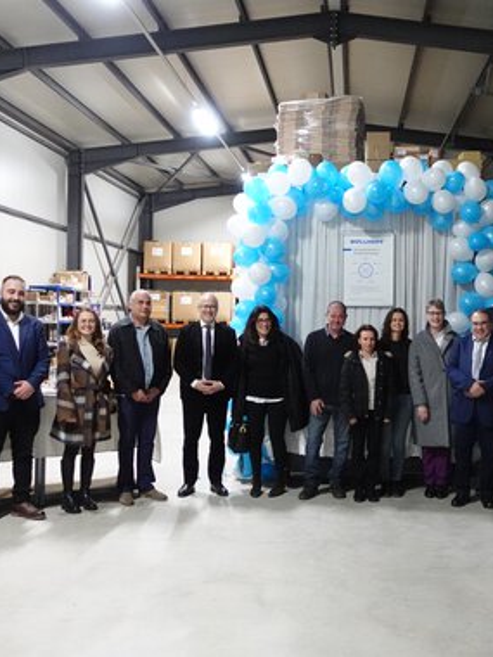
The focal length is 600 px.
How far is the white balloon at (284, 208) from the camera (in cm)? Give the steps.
Edge pixels: (269, 206), (297, 206)
Real size ≈ 22.1 cm
Size in the image = 297 - 269 = 28 px
Depth = focal length * real size / size in the image = 600 * 22.1 / 28 = 473.6 cm
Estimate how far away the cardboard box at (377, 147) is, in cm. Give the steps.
Edge pixels: (377, 131), (377, 168)
Real size ≈ 30.8 cm
Size in the image = 168 - 131 = 37 px
Depth = focal length * real size / size in the image = 600 * 30.8 / 37 = 499.5 cm
